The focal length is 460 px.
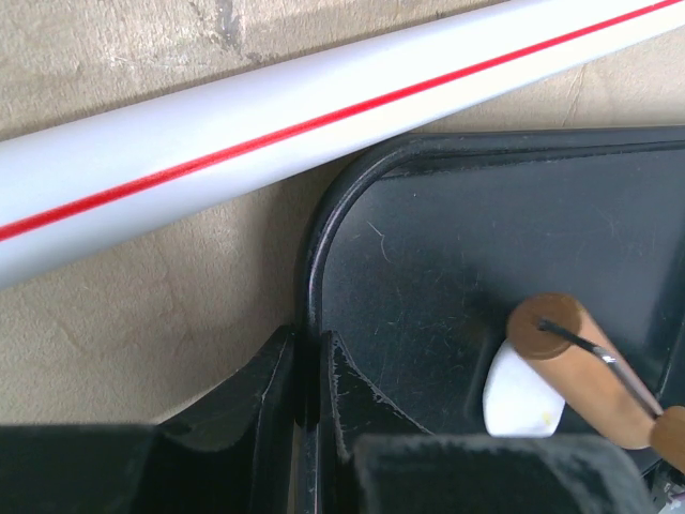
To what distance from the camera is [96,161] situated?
82 millimetres

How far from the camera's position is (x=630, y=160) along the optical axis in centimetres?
22.4

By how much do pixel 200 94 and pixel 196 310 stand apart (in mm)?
62

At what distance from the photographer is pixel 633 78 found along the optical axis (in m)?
0.21

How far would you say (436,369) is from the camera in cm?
19.3

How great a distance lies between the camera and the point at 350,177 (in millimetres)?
121

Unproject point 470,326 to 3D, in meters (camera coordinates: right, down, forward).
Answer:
(0.054, 0.029, 0.197)

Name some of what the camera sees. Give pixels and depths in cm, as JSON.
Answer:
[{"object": "black tray", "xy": [535, 203], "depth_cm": 19.4}]

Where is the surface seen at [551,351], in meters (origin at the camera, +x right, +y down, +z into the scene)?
(0.083, 0.038, 0.183)

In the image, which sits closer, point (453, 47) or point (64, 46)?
point (64, 46)

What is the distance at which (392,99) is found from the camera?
109mm

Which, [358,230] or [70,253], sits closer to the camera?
[70,253]

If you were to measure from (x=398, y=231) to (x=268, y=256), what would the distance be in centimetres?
4.8

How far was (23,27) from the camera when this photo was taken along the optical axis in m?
0.09

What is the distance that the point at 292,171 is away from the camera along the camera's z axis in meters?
0.11

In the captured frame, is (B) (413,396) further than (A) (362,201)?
Yes

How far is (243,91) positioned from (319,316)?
0.06 meters

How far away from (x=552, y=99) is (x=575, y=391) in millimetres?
118
